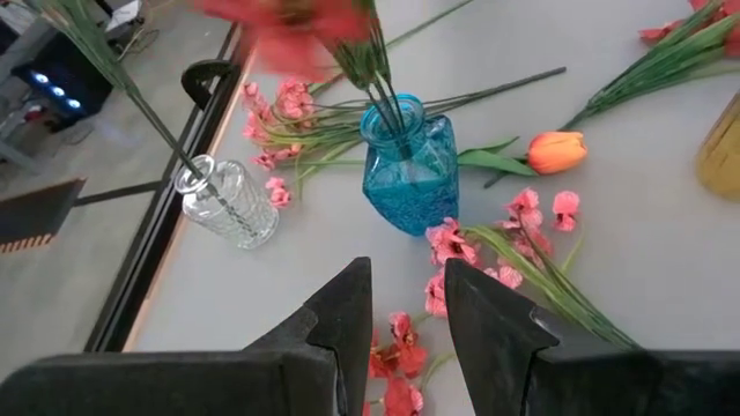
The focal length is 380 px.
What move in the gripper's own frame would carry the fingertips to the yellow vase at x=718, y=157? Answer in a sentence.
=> Your fingertips get to the yellow vase at x=718, y=157 if you move the hand 23.7 cm right, 0.1 cm up and 16.8 cm forward.
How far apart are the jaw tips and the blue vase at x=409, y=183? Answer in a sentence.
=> The blue vase at x=409, y=183 is located 16.3 cm from the end effector's fingertips.
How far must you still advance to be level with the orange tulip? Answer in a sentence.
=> For the fingertips to be even with the orange tulip, the arm must advance 21.4 cm.
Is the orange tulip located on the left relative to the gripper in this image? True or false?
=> False.
